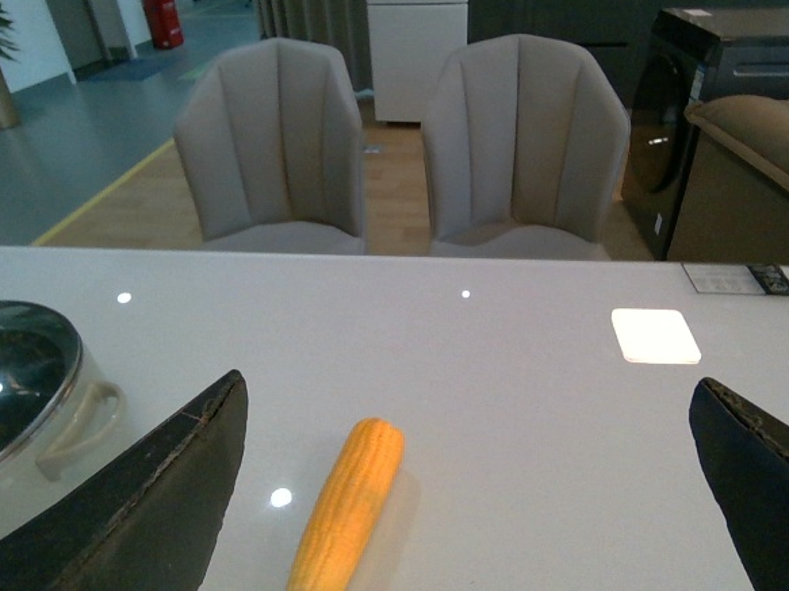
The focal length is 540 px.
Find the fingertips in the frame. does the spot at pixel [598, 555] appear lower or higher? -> In the frame, the spot at pixel [598, 555] appears lower than the fingertips.
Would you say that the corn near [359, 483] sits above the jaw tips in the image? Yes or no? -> No.
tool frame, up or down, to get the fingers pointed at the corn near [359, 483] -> Go down.
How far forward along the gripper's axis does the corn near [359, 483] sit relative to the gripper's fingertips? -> Still 207 millimeters.
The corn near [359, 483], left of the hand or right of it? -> Left, judging by the image.
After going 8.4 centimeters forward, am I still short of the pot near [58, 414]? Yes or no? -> yes
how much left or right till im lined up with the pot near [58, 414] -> 266 millimeters left, more or less.
